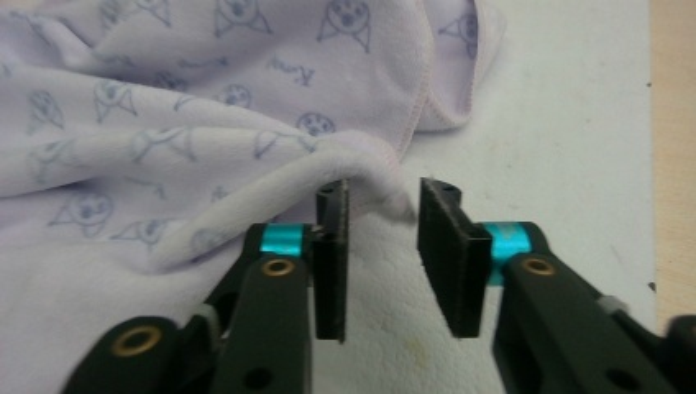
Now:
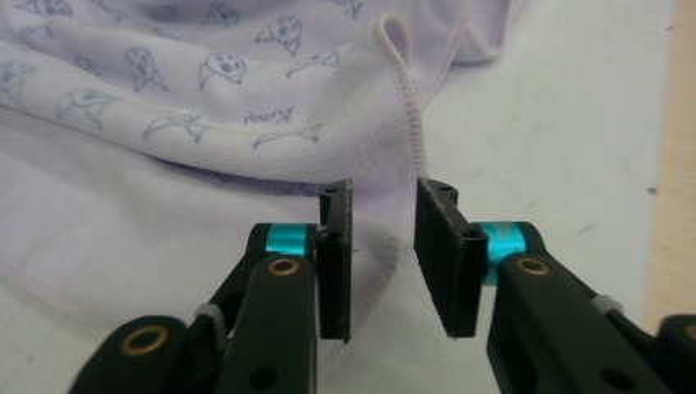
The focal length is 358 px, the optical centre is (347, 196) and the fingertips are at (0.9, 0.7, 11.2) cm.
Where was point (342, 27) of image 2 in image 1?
[293, 95]
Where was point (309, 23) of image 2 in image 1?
[258, 92]
